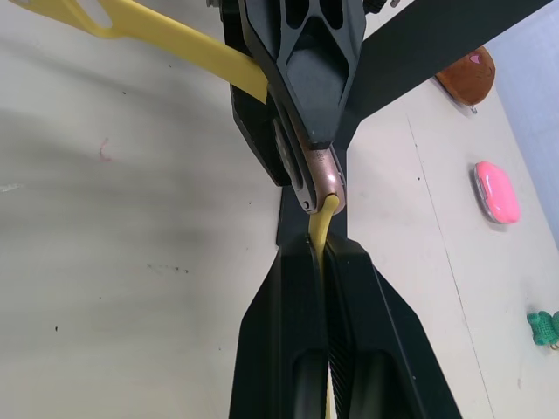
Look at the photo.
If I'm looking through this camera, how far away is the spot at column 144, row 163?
The distance from the camera to the spot at column 144, row 163 is 16.5 cm.

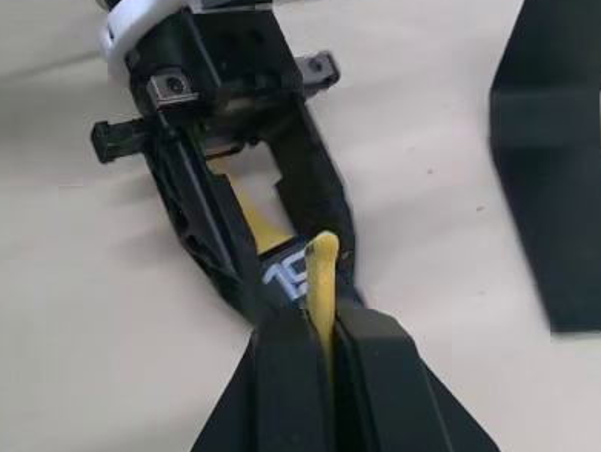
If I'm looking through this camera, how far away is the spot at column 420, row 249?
The distance from the camera to the spot at column 420, row 249 is 23.9 cm.

